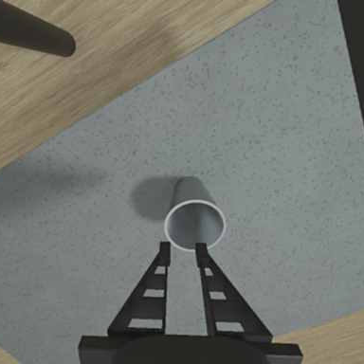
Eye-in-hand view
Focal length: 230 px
[INFO] depth of the cup at <194, 216>: 0.348 meters
[INFO] depth of pixel <111, 39>: 0.848 meters
[INFO] depth of pixel <344, 75>: 0.311 meters
[INFO] depth of pixel <177, 227>: 0.316 meters
